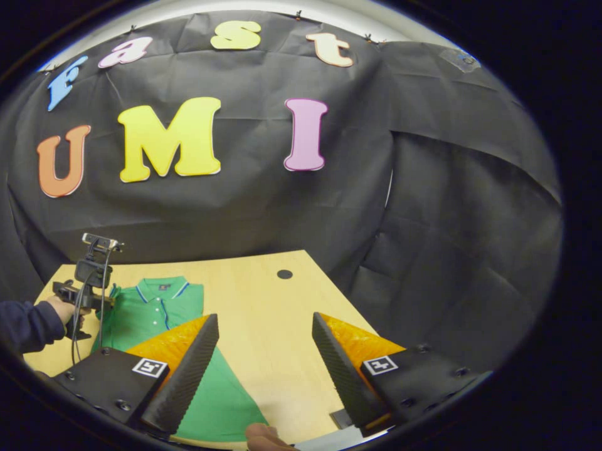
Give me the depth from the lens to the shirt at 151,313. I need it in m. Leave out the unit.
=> 0.374
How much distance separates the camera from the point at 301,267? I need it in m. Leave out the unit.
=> 0.728
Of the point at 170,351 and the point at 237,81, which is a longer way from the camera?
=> point at 237,81
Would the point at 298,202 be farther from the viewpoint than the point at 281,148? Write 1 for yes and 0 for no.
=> 1
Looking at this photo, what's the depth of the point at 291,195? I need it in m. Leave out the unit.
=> 0.726
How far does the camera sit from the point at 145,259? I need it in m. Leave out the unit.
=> 0.585
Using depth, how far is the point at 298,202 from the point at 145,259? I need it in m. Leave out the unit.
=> 0.638
